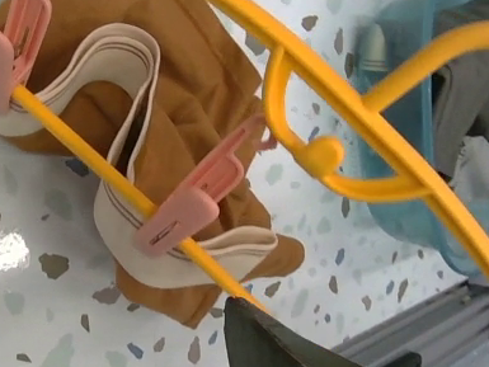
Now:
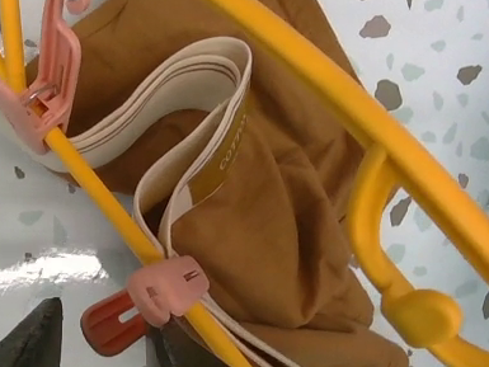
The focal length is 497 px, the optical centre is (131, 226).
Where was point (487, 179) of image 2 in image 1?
hidden
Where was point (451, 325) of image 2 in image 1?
[338, 158]
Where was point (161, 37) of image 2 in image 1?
[78, 0]
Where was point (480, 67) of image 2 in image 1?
[316, 17]
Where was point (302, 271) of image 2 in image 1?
hidden
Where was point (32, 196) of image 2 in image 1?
out of view
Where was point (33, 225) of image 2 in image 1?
out of view
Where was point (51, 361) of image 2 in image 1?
on the gripper
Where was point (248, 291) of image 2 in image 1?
hidden
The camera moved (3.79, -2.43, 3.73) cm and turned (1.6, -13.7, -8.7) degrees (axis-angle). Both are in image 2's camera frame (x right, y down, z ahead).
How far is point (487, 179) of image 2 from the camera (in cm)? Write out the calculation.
Match in image 1: hidden, so can't triangulate
Depth by eye ~ 32.0 cm
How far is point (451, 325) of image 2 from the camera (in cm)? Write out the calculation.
Match in image 1: (338, 158)
Lens distortion: small
Without the rotation = (338, 158) rotated by (-1.6, 13.7, 8.7) degrees = (504, 210)
Disparity in y = 210 - 325 = -115 px
Pixels from centre = 210 - 226 = -16 px
Depth = (focal length * move down - pixels from centre * move ahead) / disparity = (497 * (-2.43) - (-16) * 3.73) / (-115) = (-1207.71 - (-59.68)) / (-115) = -1148.03 / (-115) = 10.0 cm
